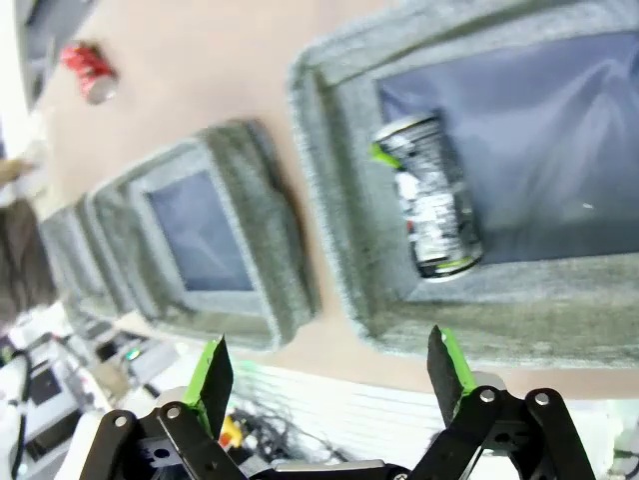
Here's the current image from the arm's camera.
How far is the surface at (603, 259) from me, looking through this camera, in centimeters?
Roughly 21.1 cm from the viewpoint.
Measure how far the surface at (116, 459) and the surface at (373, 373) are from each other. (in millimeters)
Approximately 352 mm.
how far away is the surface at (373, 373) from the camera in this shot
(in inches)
The depth is 15.5 in.
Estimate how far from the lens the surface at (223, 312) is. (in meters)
Roughly 0.486 m from the viewpoint.
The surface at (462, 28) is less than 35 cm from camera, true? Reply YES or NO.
YES
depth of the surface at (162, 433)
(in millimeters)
Roughly 87 mm from the viewpoint.
